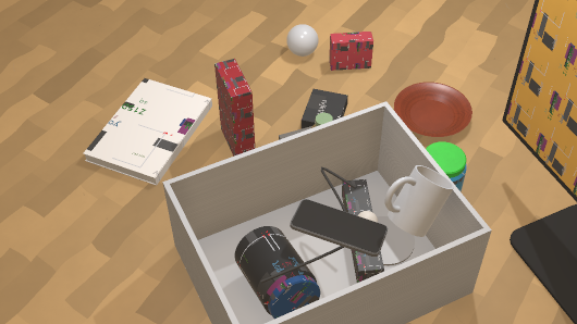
- Compute the depth of the plate located at (433, 109) in camera coordinates. In cm, please.
- 155 centimeters
- Compute the depth of the jar located at (272, 260) in camera coordinates. In cm, please.
- 120 centimeters
- Compute the depth of point (280, 249) in camera coordinates. In cm, please.
- 122 centimeters
- Compute the depth of point (106, 32) in camera coordinates. In cm, please.
- 172 centimeters
- Compute the depth of the box located at (323, 104) in camera coordinates. In cm, please.
- 153 centimeters
- Compute the depth of point (215, 287) in camera coordinates. In cm, please.
- 109 centimeters
- Estimate how far the plate located at (433, 109) lies from the jar located at (272, 260) in the physical scene. In cm, please.
- 53 centimeters
- Could you estimate how far point (452, 216) is from the camera in cm?
- 124 centimeters
